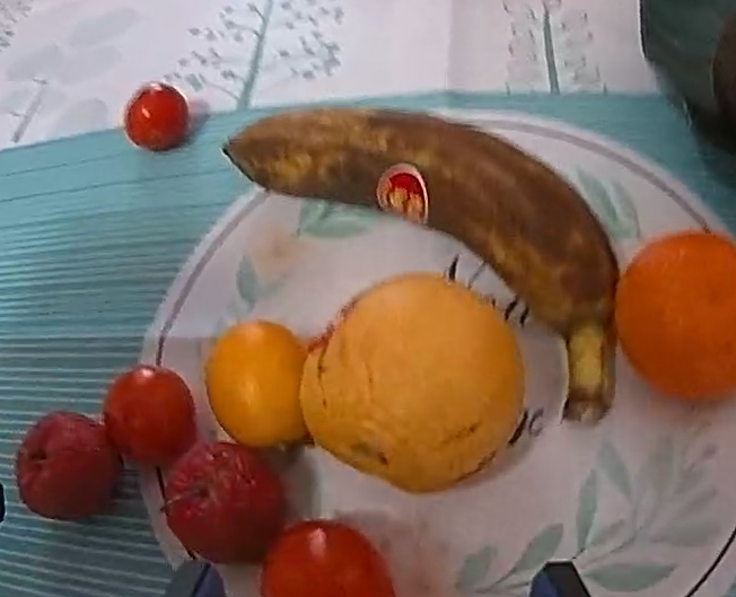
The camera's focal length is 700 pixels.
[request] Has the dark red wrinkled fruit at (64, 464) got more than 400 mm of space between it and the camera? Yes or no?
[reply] No
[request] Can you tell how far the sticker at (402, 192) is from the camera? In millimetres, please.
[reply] 211 mm
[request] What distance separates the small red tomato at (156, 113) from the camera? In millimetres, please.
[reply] 264 mm
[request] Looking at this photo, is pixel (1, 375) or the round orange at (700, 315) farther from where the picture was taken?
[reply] Pixel (1, 375)
